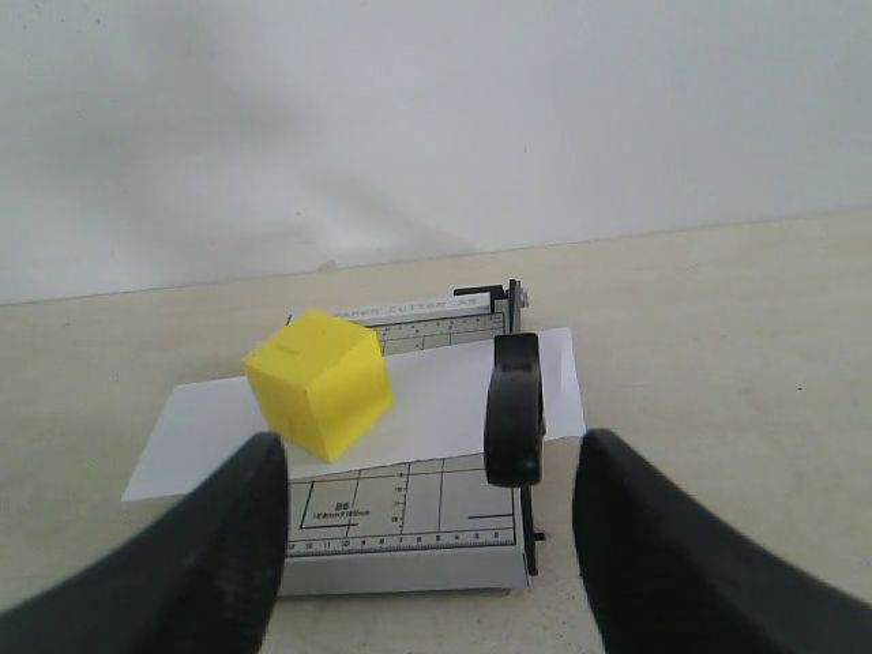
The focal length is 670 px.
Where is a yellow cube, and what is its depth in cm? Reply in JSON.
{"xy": [319, 382], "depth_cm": 38.3}
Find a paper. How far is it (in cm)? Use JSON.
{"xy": [433, 421], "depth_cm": 42.2}
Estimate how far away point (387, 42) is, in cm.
55.2
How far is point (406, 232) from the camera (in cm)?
65.5
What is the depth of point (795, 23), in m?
0.519
